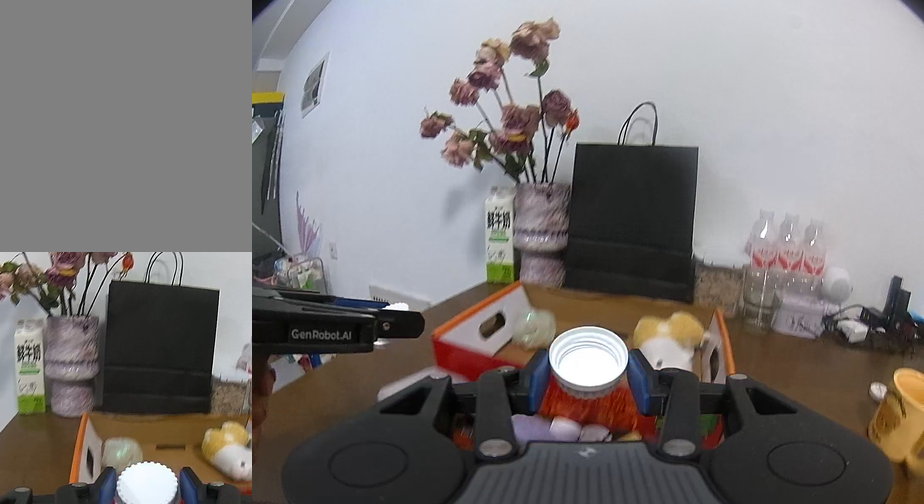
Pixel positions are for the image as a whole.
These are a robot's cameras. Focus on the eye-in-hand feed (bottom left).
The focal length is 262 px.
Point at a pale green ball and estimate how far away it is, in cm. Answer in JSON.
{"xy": [121, 453], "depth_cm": 38.4}
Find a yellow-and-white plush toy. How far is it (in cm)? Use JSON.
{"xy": [231, 454], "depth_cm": 41.3}
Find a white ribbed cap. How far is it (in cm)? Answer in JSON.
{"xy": [147, 495], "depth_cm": 12.5}
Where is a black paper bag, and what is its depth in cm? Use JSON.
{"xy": [160, 350], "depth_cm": 59.1}
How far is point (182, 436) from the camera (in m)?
0.506
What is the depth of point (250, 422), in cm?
50.7
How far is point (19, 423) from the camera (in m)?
0.563
